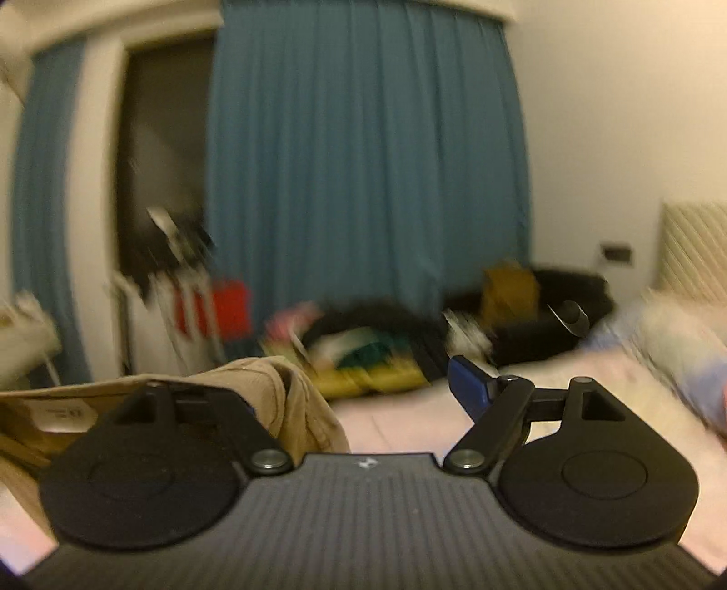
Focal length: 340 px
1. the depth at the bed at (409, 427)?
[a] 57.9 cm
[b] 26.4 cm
a
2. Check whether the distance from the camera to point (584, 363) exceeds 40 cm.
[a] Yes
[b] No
a
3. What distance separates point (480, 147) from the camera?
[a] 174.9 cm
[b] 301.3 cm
a
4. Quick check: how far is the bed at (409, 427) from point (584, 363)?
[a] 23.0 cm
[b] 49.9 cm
b
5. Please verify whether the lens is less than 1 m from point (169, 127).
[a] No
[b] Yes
a
